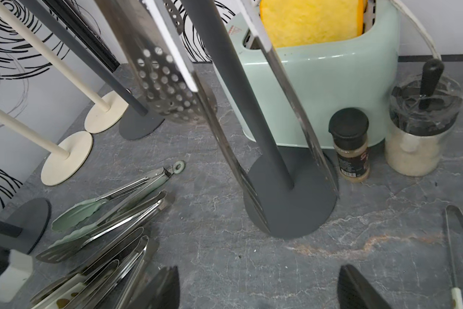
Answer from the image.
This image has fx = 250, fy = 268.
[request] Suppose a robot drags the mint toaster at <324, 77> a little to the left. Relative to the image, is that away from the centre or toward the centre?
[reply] toward the centre
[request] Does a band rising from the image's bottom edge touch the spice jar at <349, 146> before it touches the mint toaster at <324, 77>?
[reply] yes
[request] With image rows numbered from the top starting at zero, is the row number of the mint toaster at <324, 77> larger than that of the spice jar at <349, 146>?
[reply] no
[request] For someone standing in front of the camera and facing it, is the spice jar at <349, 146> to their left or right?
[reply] left
